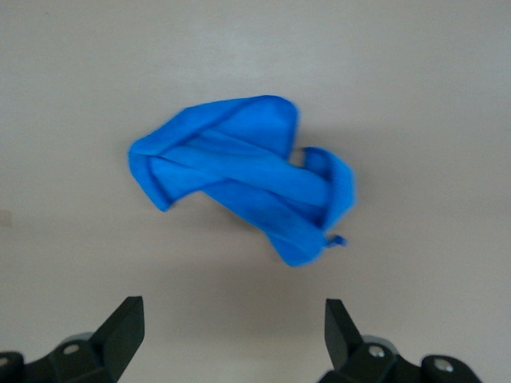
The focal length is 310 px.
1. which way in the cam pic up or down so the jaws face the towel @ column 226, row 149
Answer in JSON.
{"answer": "up"}
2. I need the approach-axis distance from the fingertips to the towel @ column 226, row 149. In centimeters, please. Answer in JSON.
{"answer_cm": 20.7}
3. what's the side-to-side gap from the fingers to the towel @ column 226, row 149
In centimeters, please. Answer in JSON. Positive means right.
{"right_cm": -2.3}
